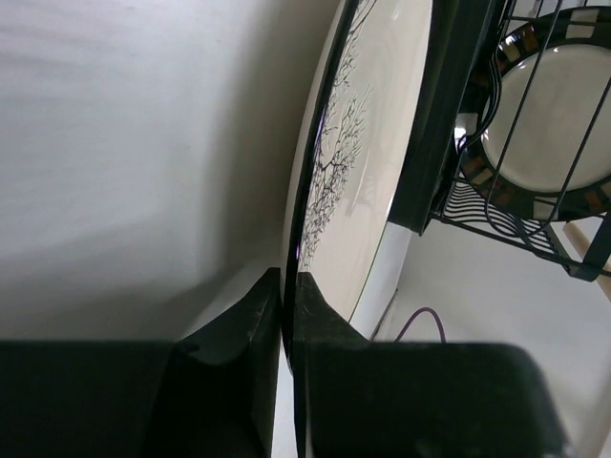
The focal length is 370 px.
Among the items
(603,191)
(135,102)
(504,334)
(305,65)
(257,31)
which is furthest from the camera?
(504,334)

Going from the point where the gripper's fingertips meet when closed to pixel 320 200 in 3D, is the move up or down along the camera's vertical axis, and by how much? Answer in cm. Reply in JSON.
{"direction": "up", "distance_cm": 3.1}

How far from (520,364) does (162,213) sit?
8.3cm

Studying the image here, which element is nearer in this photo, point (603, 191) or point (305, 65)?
point (305, 65)

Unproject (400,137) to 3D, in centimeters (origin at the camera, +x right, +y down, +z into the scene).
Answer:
(6.9, -6.8, 26.0)

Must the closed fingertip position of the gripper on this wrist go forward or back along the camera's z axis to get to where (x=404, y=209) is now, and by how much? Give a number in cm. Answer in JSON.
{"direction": "forward", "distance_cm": 20.7}

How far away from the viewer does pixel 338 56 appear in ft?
0.347

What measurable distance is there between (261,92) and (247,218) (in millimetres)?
43

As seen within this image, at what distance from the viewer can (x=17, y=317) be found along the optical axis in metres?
0.067

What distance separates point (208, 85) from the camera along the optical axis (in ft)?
0.309

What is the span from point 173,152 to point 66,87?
0.029 metres

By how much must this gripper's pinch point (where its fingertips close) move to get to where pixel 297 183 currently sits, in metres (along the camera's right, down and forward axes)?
(0.004, -0.032, -0.038)

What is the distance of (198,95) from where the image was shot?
0.092m

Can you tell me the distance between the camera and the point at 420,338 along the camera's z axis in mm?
889

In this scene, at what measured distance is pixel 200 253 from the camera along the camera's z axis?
11.3cm

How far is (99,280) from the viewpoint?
8.1 cm

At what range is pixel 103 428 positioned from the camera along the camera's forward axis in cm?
3.0

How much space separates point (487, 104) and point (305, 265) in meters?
0.348

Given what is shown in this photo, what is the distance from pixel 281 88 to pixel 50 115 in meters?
0.079

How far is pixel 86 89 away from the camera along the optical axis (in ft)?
0.216

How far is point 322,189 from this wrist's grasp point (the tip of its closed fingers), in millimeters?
39

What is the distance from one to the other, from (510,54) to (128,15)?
45.2cm

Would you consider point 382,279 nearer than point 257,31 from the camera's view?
No

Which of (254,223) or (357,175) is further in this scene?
(357,175)

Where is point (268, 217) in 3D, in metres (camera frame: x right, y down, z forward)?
(-0.013, -0.007, 0.147)

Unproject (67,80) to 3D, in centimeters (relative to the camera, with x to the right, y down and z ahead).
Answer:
(-4.0, -2.6, 6.2)

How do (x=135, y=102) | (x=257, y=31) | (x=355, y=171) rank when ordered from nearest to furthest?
1. (x=135, y=102)
2. (x=257, y=31)
3. (x=355, y=171)
